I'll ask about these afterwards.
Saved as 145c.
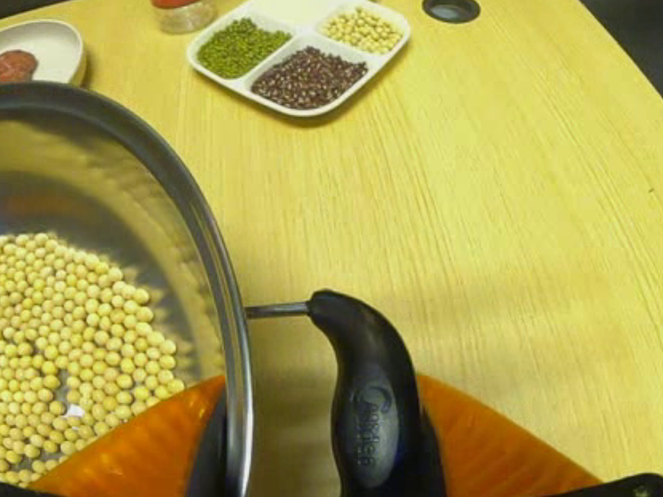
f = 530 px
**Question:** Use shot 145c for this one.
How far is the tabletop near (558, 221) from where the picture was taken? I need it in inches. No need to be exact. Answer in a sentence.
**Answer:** Measured from the camera, the tabletop near (558, 221) is 12 inches away.

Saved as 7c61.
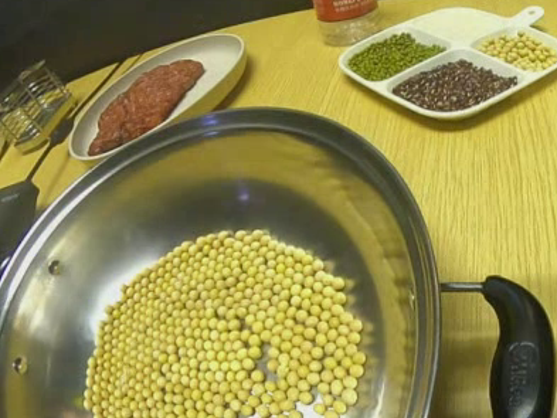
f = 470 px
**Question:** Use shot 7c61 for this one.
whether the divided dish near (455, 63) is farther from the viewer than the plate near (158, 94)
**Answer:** no

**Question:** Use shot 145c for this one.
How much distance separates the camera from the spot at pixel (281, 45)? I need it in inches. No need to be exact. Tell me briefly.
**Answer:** The spot at pixel (281, 45) sits 15 inches from the camera.

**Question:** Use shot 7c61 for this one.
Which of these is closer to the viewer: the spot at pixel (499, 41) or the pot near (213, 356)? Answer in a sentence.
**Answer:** Comparing how far the spot at pixel (499, 41) and the pot near (213, 356) are from the camera, the nearer is the pot near (213, 356).

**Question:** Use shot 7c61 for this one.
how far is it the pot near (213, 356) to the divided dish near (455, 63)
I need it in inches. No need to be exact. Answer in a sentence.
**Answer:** From the pot near (213, 356) to the divided dish near (455, 63) it is 12 inches.

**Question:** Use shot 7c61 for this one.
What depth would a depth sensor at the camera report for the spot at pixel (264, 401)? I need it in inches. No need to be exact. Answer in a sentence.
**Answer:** Along the camera's viewing axis, the spot at pixel (264, 401) is 8 inches out.

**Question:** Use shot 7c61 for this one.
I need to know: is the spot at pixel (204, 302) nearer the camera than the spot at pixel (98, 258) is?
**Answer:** yes

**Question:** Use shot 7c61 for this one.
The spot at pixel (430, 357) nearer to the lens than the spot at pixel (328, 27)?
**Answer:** yes

